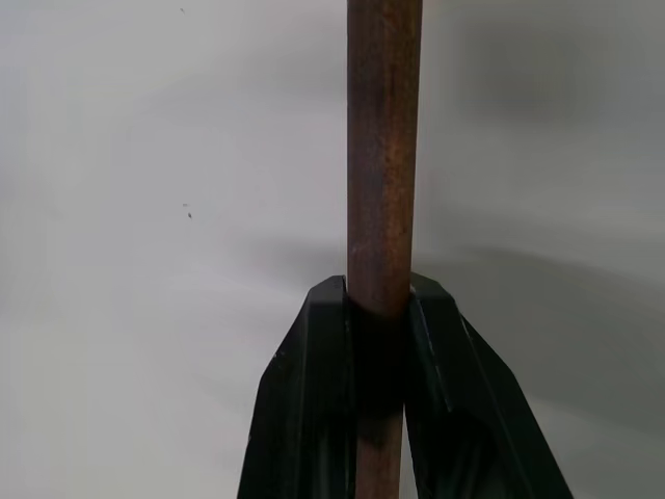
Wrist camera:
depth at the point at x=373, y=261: 7.3 cm
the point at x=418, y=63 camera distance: 6.8 cm
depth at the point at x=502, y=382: 6.3 cm
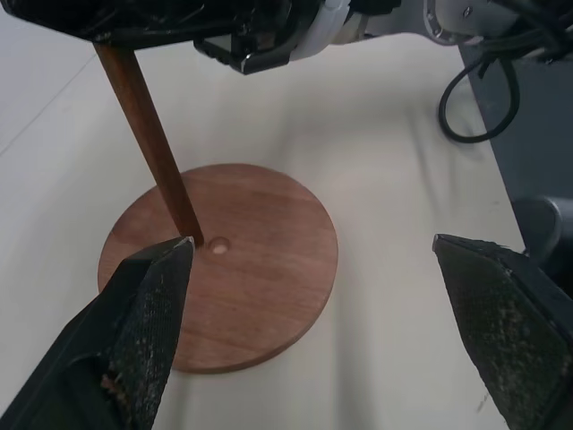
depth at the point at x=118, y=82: 11.5 cm
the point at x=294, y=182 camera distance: 24.6 cm
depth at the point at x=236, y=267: 20.5 cm
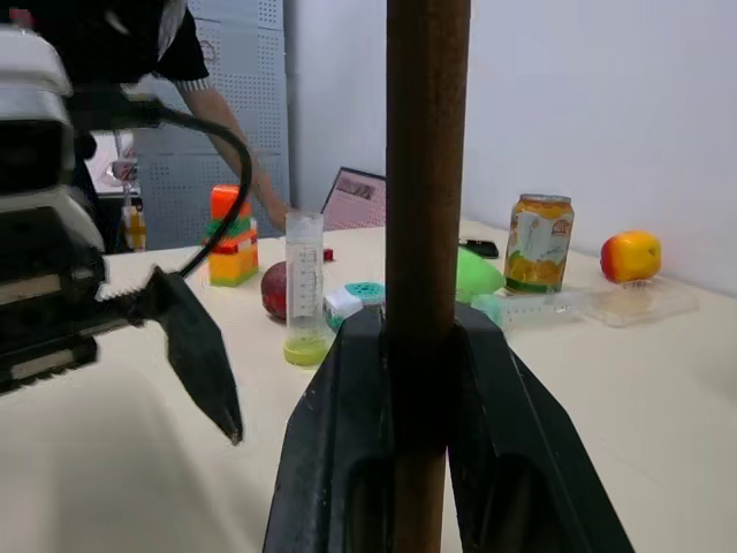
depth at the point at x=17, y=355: 15.8 cm
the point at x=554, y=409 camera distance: 6.5 cm
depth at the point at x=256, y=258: 60.5 cm
